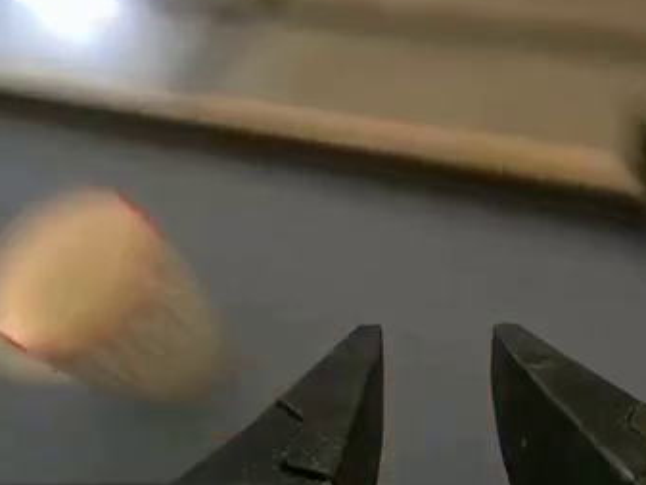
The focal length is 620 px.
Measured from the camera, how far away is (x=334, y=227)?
41.6 centimetres

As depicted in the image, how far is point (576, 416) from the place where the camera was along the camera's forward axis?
68 millimetres

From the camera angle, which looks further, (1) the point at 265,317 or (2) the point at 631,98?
(2) the point at 631,98

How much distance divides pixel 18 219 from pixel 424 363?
1.135 feet

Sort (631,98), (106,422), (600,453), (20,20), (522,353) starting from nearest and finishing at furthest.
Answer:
1. (600,453)
2. (522,353)
3. (106,422)
4. (631,98)
5. (20,20)

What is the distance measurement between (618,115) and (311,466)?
56.13 inches

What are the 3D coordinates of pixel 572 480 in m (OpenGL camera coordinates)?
(0.028, -0.027, -0.067)

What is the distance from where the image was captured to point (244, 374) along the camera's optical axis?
0.376m

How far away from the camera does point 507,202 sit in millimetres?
385

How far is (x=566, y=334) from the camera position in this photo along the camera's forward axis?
0.329 metres

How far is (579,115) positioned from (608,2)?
37.1 centimetres

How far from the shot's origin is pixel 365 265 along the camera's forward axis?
393 millimetres

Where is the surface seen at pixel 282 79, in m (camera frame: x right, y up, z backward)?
(-0.103, 0.436, -1.708)

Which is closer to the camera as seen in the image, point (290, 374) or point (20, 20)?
point (290, 374)

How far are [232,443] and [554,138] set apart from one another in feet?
4.550

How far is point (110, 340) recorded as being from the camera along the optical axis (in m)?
0.301

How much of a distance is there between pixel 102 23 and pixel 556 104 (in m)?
1.529

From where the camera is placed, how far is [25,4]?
237.4 cm

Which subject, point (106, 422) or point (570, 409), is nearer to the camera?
point (570, 409)

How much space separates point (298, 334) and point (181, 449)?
3.61 inches

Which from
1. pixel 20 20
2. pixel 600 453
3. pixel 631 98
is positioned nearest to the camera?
pixel 600 453

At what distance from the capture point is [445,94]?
1.501m

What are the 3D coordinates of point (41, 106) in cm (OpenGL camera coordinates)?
(-24.5, 11.9, -58.0)
